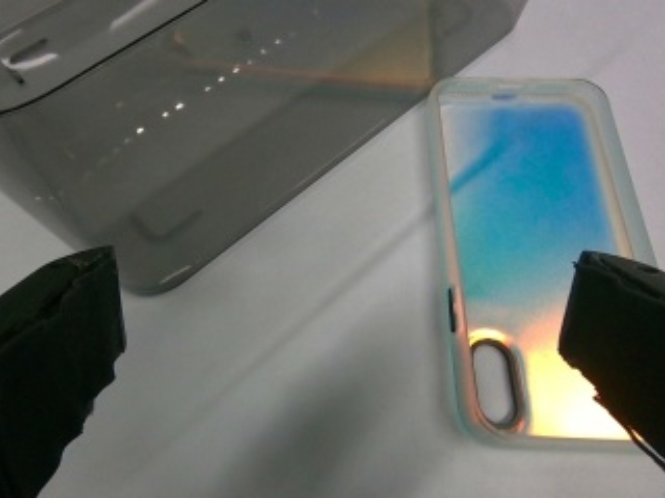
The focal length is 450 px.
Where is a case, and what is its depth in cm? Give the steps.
Position in the image: (537, 196)
Opposite edges: (443, 267), (648, 248)
Size in the image = sqrt((648 - 443)**2 + (267 - 248)**2) = 206 px
Real size ~ 7.9 cm
Depth = focal length * real size / size in the image = 450 * 7.9 / 206 = 17.3 cm
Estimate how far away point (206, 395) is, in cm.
15.1
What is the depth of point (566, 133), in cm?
19.0
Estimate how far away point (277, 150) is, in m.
0.170
